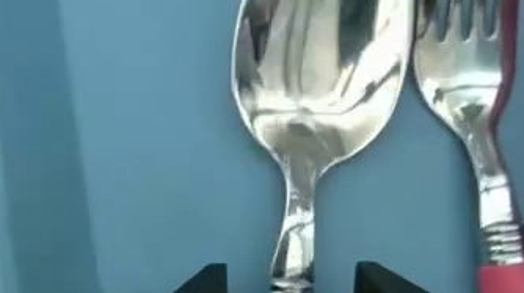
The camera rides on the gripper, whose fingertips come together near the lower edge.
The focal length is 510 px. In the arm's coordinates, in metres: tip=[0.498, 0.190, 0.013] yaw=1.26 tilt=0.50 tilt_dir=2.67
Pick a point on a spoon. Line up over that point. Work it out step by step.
Spoon: at (322, 41)
Where the gripper would land: (289, 290)
Gap right in the image ≈ 0.008 m
Gap up in the image ≈ 0.056 m
Image right, in the arm's axes = (cos(yaw), sin(yaw)) = (cos(1.26), sin(1.26)) = (0.306, 0.952)
Image up, in the arm's axes = (-sin(yaw), cos(yaw)) = (-0.952, 0.306)
Move = gap right × image right + gap up × image up = 0.008 × (0.306, 0.952) + 0.056 × (-0.952, 0.306) = (-0.051, 0.025) m
New position = tip + move = (0.498, 0.190) + (-0.051, 0.025) = (0.447, 0.215) m
Length of the move = √((-0.051)² + 0.025²) = 0.057 m
Lined up before the move (within 0.02 m)? 0.057 ≥ 0.02, so no
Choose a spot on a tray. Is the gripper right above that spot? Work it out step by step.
Tray: at (120, 180)
Where the gripper would land: (289, 290)
Gap right in the image ≈ -0.039 m
Gap up in the image ≈ 0.026 m
Image right, in the arm's axes = (cos(yaw), sin(yaw)) = (cos(1.26), sin(1.26)) = (0.306, 0.952)
Image up, in the arm's axes = (-sin(yaw), cos(yaw)) = (-0.952, 0.306)
Move = gap right × image right + gap up × image up = -0.039 × (0.306, 0.952) + 0.026 × (-0.952, 0.306) = (-0.037, -0.029) m
New position = tip + move = (0.498, 0.190) + (-0.037, -0.029) = (0.461, 0.161) m
Length of the move = √((-0.037)² + (-0.029)²) = 0.047 m
Lined up (within 0.02 m)? 0.047 ≥ 0.02, so no
